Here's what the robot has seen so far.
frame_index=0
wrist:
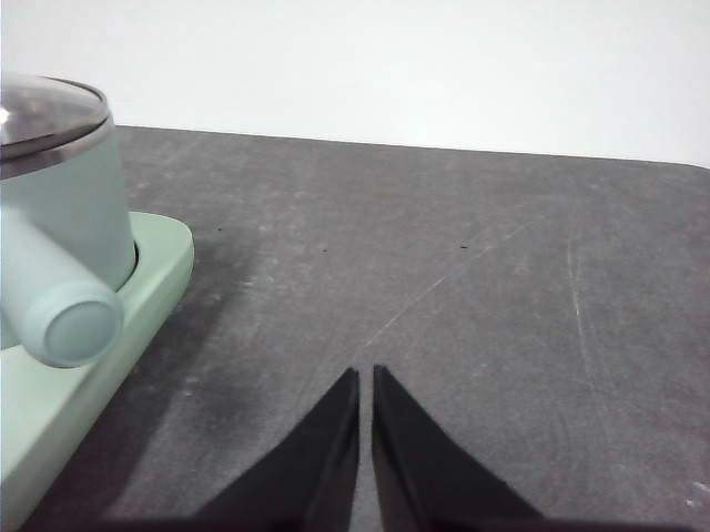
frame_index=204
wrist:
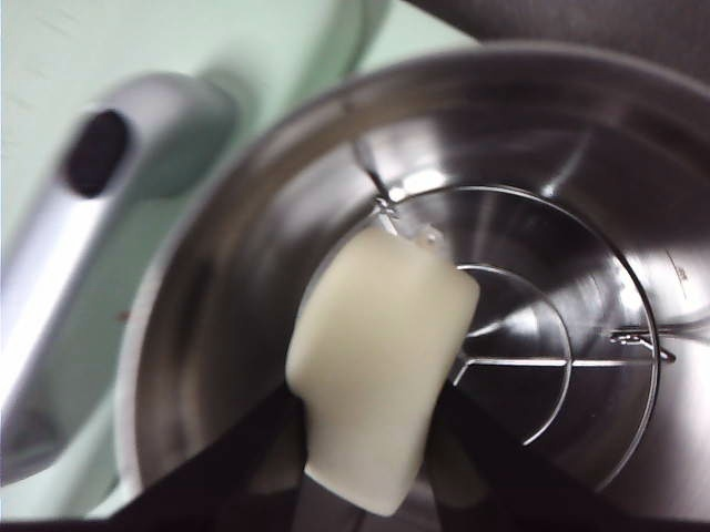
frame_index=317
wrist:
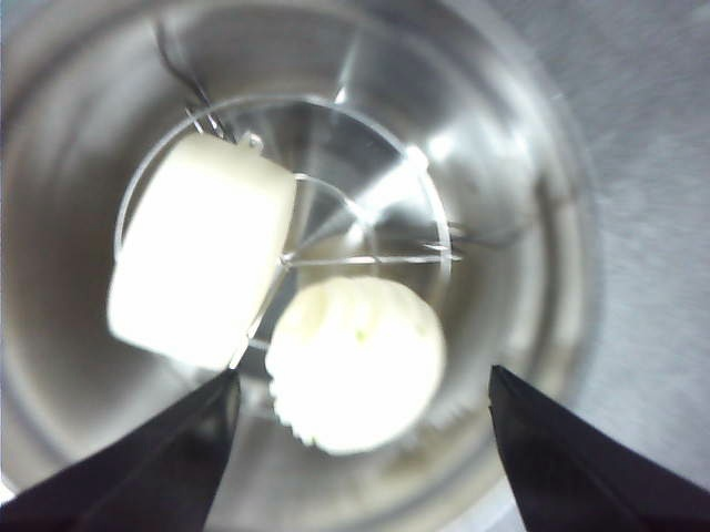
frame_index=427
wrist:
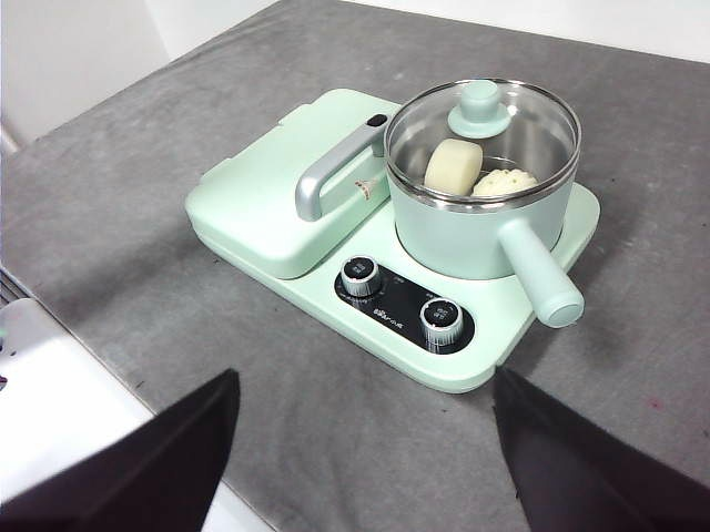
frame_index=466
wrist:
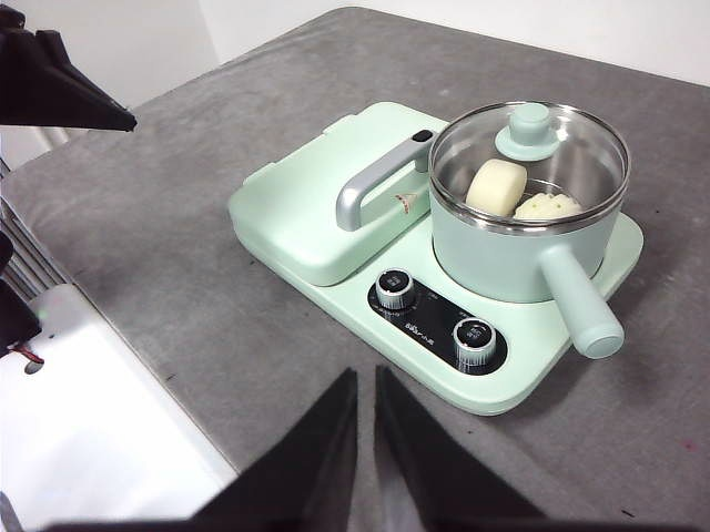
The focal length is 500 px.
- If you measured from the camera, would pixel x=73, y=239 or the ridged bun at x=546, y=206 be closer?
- The ridged bun at x=546, y=206
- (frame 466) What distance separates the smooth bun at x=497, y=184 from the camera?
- 42.2cm
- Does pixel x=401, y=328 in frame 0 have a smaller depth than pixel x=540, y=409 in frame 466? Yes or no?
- Yes
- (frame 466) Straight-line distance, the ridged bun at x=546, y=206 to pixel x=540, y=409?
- 16.7cm
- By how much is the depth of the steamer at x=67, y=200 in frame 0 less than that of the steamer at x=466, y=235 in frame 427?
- 15.9cm
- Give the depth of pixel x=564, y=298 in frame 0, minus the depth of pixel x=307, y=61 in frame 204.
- 23.7cm
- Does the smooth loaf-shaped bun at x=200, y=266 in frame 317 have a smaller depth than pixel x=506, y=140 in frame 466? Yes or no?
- Yes
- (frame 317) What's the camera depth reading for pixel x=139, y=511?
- 7.8cm
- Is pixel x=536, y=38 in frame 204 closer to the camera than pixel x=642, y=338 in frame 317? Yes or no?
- Yes
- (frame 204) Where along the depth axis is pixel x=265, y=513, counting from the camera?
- 8.6cm
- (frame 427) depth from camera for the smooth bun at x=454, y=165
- 42.5cm
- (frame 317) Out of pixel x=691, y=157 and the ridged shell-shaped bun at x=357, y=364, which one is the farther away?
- Pixel x=691, y=157
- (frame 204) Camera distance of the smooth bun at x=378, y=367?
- 9.5cm
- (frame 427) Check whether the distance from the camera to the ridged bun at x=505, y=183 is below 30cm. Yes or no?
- No
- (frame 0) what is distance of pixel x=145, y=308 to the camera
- 27.2cm
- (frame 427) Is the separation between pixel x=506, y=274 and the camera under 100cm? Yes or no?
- Yes
